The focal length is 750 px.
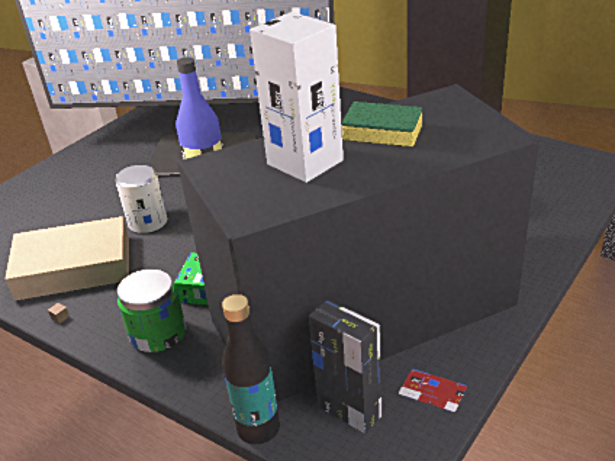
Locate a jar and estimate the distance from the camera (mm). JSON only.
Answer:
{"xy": [151, 310], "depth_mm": 1119}

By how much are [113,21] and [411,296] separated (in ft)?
2.721

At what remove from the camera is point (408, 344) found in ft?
3.683

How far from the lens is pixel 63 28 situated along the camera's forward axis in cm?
150.1

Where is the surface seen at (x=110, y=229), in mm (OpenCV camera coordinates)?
(-350, 0, 1364)

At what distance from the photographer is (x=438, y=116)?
109.2 centimetres

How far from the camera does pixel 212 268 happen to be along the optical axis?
1.052m

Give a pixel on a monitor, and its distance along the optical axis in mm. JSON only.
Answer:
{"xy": [158, 10], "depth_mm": 1467}

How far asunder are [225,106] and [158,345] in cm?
83.4

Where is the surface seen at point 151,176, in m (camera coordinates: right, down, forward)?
(-0.282, -0.098, 1.385)

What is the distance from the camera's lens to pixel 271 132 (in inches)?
38.37

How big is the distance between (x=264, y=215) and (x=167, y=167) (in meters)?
0.736

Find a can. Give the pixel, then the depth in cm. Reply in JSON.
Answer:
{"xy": [141, 199], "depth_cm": 138.4}

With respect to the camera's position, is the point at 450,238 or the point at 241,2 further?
the point at 241,2

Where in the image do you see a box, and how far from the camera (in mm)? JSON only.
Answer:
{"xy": [347, 364], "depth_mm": 946}

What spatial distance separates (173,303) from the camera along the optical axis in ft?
3.737

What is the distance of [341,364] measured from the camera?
955mm

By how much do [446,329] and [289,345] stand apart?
10.70 inches

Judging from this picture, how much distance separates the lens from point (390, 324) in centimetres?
108.1

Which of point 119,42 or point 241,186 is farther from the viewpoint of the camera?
point 119,42
